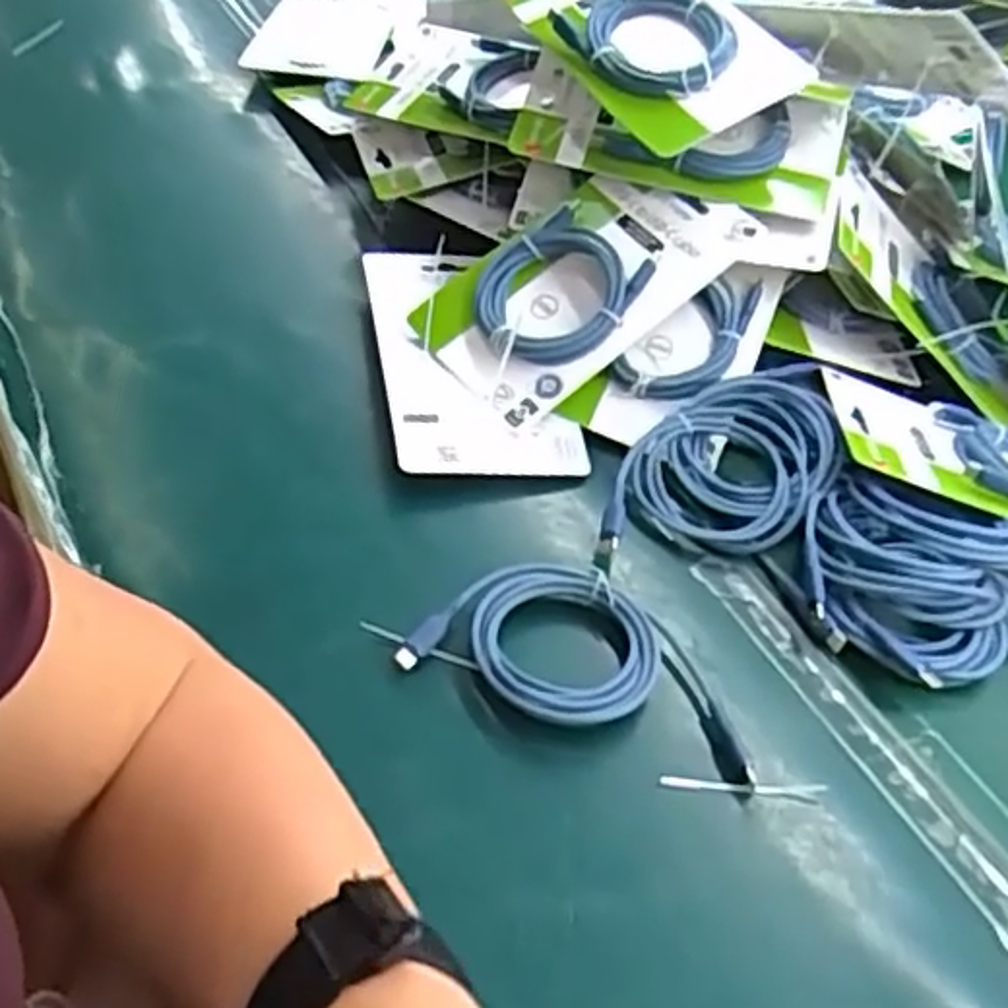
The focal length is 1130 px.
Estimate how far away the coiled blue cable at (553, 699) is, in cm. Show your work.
Opposite edges: (394, 655), (754, 776)
Real size ≈ 16.5 cm
Apparent size = √((754 − 394)² + (776 − 655)²) = 380 px
Distance from the camera = focal length × real size ÷ apparent size = 1130 × 16.5 ÷ 380 = 49.1 cm
